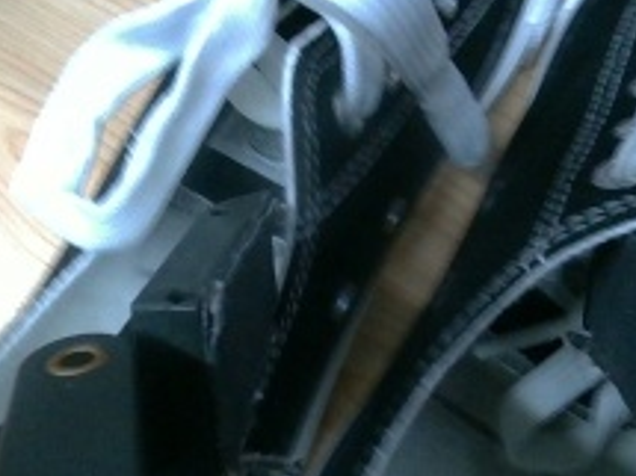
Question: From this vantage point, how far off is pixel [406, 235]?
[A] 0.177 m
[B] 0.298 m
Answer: [A]

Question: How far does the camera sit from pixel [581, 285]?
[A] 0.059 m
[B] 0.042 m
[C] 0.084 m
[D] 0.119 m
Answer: [D]

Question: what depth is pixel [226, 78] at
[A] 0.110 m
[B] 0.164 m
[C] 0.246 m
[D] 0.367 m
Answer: [A]

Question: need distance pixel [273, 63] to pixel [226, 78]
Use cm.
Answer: 1.0 cm.

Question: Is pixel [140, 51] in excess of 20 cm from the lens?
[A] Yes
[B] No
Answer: [B]

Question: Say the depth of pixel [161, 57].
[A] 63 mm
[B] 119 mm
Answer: [B]

